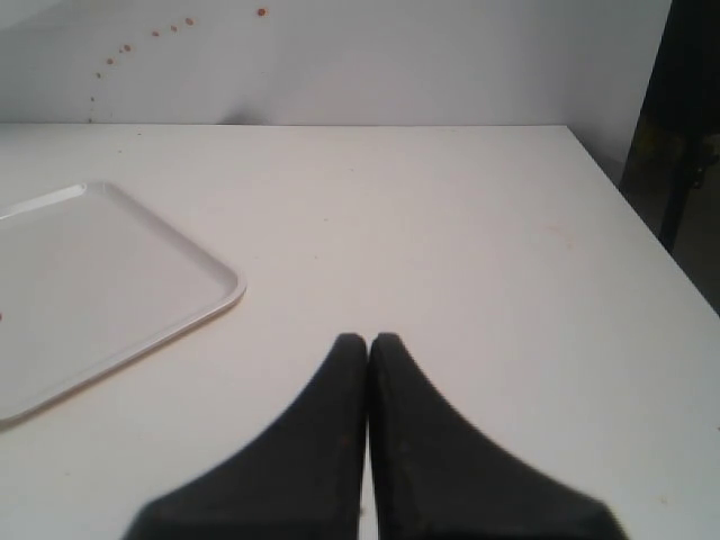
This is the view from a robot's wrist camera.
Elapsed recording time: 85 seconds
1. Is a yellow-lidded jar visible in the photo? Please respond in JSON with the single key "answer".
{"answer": "no"}
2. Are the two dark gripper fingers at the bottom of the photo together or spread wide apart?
Close together
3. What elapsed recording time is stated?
85 seconds
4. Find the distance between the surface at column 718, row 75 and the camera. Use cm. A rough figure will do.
70
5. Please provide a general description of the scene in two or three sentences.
A pale, largely bare surface with a light-coloured panel behind it fills most of the view, and a shallow white tray lies partly in view at the left. Several small reddish-brown spots mark the panel at the upper left. The dark fingers of a gripper appear at the bottom centre.
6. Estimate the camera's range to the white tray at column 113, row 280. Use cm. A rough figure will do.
44
